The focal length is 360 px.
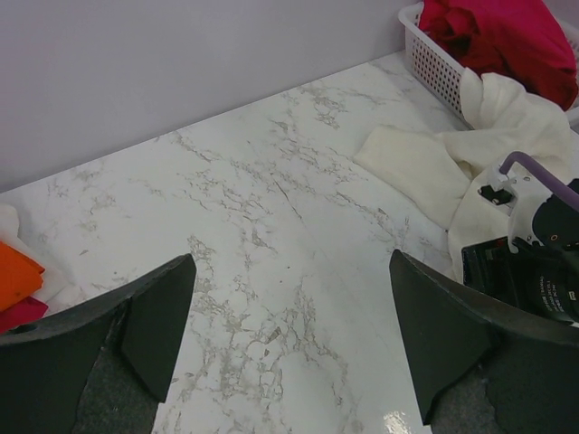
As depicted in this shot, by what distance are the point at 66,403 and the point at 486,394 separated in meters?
0.086

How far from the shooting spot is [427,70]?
64.5 cm

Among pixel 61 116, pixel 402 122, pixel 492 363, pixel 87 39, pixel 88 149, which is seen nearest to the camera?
pixel 492 363

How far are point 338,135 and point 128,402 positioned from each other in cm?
57.4

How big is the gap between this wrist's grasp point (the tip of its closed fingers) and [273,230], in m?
0.366

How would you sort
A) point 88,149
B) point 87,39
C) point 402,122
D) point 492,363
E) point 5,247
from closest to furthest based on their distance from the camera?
1. point 492,363
2. point 5,247
3. point 87,39
4. point 88,149
5. point 402,122

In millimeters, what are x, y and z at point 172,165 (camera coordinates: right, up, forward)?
(-202, 88, 584)

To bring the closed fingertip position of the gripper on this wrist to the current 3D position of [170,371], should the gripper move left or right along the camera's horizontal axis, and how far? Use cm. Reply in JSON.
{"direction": "left", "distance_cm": 4.1}

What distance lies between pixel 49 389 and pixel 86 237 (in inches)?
20.28

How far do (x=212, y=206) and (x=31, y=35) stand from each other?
303 millimetres

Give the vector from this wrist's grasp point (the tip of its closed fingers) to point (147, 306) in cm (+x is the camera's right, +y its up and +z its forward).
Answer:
(-4.1, -0.7, -4.7)

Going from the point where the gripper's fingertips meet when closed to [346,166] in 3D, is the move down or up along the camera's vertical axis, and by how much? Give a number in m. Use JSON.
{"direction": "up", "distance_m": 0.102}

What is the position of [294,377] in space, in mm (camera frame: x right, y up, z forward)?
(0, -184, 407)

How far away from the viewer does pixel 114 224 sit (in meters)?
0.520

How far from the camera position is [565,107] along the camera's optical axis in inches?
21.68

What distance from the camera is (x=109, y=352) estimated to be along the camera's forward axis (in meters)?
0.082

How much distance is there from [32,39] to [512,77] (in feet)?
2.297

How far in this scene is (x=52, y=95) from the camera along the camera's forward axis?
19.14 inches

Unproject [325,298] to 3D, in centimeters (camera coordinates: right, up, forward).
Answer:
(3.9, -10.4, 45.8)

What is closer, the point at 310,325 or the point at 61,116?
the point at 310,325

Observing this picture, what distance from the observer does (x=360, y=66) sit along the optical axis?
726mm

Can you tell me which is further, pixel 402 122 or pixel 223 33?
pixel 402 122

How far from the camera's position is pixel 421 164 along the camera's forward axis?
561 millimetres

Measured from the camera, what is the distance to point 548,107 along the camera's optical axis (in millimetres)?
476

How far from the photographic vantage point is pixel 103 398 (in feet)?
0.260

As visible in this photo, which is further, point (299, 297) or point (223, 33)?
point (223, 33)

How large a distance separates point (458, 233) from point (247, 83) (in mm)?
432
